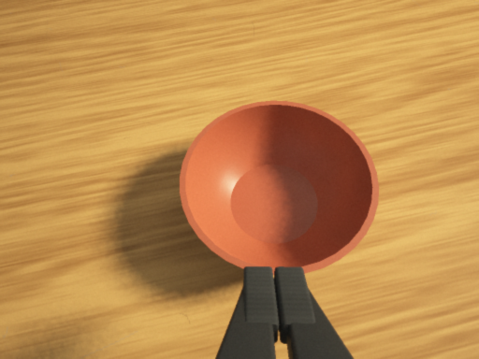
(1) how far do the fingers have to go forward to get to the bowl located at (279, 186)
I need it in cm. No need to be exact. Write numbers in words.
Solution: Nine centimetres.
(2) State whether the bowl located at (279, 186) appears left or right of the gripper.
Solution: Right.
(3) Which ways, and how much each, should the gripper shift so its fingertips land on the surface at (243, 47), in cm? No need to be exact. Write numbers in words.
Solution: Left by one centimetre, up by six centimetres, forward by twenty centimetres.
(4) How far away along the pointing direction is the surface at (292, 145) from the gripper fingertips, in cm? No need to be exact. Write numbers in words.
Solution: Ten centimetres.
